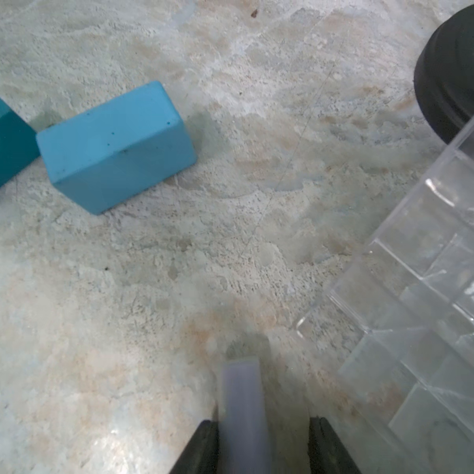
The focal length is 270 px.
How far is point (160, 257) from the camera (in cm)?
11.2
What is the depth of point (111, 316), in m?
0.106
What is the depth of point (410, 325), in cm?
10.2
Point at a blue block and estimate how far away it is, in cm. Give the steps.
Location: (114, 150)
Edge pixels: (50, 181), (182, 121)
Size in pixels = √((182 − 50)² + (181 − 121)²) = 145 px
Real size ≈ 5.2 cm
Distance from the camera = focal length × real size / size in pixels = 270 × 5.2 / 145 = 9.7 cm
